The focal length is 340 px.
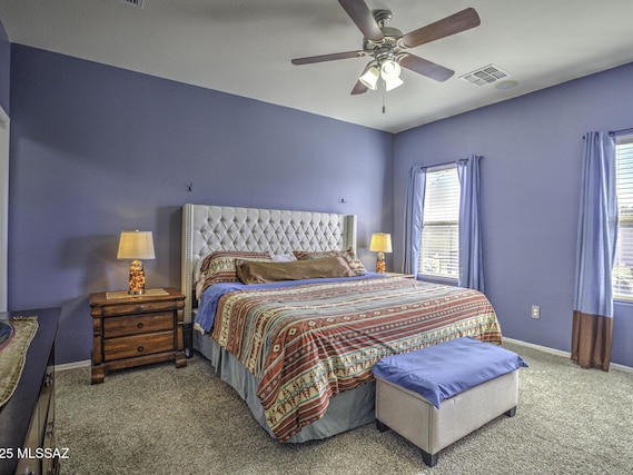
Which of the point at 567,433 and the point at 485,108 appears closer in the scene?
the point at 567,433

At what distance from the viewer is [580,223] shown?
336cm

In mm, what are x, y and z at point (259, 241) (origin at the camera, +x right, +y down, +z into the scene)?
(-676, 53, 4148)

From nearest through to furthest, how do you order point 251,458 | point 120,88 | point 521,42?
point 251,458, point 521,42, point 120,88

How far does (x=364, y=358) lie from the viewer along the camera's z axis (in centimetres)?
216

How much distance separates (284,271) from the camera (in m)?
3.55

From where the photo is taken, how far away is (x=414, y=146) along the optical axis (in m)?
5.27

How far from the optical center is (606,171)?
3.21 m

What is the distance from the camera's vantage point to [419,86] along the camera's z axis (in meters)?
3.76

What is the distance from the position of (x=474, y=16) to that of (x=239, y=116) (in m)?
2.89

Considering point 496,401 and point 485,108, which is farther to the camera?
point 485,108

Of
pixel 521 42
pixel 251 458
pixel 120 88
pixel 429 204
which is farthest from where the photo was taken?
pixel 429 204

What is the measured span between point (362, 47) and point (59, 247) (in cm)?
329

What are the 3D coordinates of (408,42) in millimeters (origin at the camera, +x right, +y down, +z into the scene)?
(647, -1358, 2365)

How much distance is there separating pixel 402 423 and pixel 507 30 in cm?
303

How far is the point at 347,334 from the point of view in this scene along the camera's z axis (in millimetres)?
2127

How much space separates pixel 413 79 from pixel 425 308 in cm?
246

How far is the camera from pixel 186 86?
3.85 m

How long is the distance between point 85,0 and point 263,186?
2337mm

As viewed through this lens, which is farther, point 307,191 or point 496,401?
point 307,191

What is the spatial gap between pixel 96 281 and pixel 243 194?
5.80ft

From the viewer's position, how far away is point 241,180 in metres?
4.21

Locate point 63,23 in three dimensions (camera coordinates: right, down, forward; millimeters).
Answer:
(-2002, -1698, 2794)
